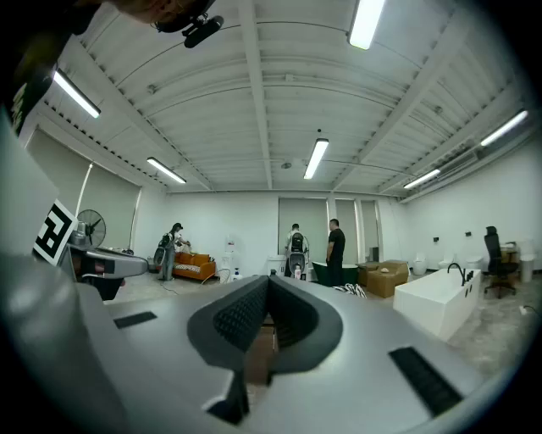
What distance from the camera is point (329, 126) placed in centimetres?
162.0

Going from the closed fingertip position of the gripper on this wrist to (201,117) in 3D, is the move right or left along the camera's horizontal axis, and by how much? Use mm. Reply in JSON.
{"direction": "left", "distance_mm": 1019}

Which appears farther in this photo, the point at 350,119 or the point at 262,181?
the point at 262,181

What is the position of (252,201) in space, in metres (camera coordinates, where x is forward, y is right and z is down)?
(3.765, -0.579, -0.378)

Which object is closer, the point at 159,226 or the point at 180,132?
the point at 180,132

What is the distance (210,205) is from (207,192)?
1.558ft

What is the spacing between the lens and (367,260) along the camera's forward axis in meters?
3.326

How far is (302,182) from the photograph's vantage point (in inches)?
140.29

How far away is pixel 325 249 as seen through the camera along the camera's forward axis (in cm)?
345.5

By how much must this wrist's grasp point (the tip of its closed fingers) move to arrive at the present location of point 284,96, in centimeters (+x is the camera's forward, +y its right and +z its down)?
(110.6, 16.3, -148.0)

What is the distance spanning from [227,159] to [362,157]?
9.007 feet

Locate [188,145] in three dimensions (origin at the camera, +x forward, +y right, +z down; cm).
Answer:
(198.0, -158.1, -129.6)

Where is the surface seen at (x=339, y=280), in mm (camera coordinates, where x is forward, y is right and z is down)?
(2300, 1400, 1402)

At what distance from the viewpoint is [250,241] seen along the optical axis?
348.2cm

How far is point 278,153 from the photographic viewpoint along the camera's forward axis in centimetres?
236.4

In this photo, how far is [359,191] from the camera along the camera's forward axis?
135.35 inches

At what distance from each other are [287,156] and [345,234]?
9.286 ft

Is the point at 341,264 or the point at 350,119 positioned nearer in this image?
the point at 350,119

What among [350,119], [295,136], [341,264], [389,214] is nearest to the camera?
[350,119]

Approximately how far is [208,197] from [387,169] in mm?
4899

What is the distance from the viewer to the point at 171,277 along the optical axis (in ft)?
8.087

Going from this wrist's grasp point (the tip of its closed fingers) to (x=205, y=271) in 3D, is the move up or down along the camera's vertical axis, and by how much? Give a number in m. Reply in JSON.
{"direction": "down", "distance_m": 1.362}

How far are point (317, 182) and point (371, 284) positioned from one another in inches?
115.37

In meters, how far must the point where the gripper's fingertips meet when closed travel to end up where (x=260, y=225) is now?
3.519

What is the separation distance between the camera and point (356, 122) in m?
1.442

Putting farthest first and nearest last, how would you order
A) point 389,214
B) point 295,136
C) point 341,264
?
point 389,214 > point 341,264 > point 295,136

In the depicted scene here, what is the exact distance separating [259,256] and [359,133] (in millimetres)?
3513
